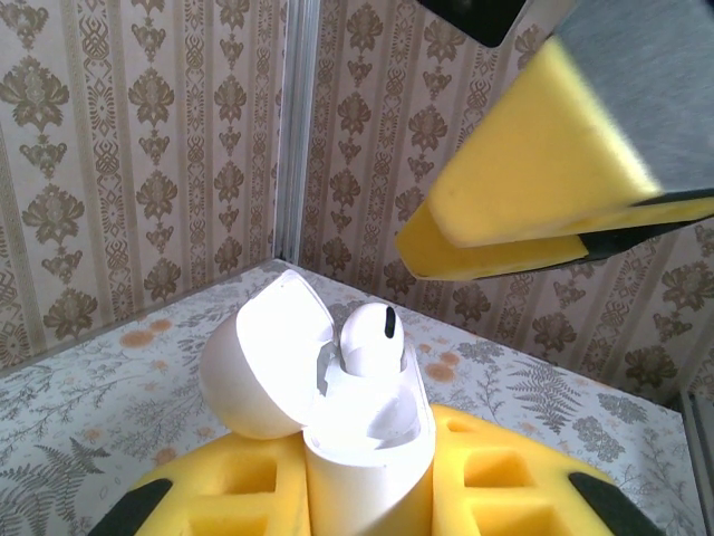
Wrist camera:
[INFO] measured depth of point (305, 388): 7.2 centimeters
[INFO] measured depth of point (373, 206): 80.5 centimeters
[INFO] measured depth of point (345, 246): 86.4 centimeters
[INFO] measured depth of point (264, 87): 75.0 centimeters
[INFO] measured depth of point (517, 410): 54.9 centimeters
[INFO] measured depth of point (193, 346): 57.7 centimeters
